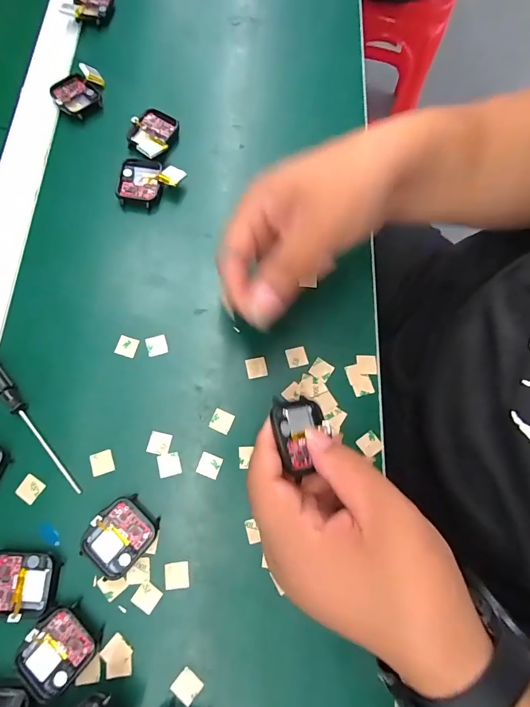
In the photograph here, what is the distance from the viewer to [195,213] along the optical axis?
12.65 inches

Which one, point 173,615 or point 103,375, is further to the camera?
point 103,375

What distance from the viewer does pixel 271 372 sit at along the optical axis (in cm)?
28.7

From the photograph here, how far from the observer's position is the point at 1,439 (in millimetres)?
243

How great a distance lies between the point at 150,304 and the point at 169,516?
161 mm

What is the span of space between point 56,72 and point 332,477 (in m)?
0.455

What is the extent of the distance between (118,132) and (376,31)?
3.217ft

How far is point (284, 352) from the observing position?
292mm

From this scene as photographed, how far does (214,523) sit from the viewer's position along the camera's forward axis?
0.250 m

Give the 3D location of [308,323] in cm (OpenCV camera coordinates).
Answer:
(3.2, -2.4, 29.7)

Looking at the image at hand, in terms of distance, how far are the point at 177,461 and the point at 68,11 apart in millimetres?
456

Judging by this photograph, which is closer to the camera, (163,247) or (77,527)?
(77,527)

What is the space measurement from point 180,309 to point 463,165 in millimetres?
221

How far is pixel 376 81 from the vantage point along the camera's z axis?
1.364m

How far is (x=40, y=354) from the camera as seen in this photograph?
0.264 metres

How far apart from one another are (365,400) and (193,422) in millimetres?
132

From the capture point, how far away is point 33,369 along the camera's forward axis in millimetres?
259

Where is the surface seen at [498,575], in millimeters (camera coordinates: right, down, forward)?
(155, 151, 264)

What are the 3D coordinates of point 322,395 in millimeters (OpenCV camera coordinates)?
(41, 33, 285)

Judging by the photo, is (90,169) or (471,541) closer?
(471,541)

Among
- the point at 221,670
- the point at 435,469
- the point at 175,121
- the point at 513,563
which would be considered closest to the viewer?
the point at 221,670

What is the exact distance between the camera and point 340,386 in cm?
29.0

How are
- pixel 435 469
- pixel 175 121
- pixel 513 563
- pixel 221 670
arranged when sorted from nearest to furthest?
pixel 221 670 < pixel 513 563 < pixel 435 469 < pixel 175 121
